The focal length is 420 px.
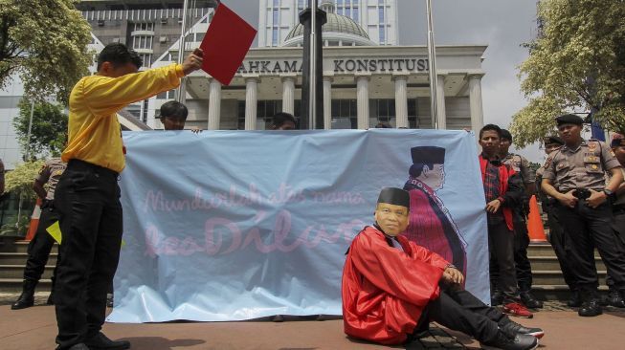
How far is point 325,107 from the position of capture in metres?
33.4

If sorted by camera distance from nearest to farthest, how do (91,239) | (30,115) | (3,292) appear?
(91,239) < (3,292) < (30,115)

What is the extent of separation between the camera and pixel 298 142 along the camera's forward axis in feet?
12.9

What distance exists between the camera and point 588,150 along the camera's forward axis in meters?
4.09

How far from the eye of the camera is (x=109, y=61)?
2631 millimetres

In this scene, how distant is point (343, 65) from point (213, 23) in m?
31.9

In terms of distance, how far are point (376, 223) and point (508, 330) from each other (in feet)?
3.32

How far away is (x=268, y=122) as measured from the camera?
37219 mm

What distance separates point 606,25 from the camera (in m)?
14.4

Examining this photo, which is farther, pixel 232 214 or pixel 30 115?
pixel 30 115

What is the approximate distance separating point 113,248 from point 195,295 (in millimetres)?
1110

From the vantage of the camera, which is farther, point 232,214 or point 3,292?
point 3,292

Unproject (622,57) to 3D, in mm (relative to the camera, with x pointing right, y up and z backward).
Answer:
(11018, 4166, -14922)

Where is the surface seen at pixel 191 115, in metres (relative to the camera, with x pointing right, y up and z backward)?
(-10.80, 5.35, -37.59)

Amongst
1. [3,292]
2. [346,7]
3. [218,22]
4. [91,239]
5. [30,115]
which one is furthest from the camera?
[346,7]

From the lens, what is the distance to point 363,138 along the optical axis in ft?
12.9

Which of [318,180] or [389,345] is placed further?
[318,180]

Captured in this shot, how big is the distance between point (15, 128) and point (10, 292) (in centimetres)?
4162

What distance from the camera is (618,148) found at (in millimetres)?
4613

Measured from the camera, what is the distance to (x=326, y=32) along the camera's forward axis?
49594 mm

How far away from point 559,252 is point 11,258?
24.5 feet

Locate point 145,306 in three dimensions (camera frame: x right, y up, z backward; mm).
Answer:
(-1380, -1091, -3480)

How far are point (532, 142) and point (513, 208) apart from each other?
15466 mm
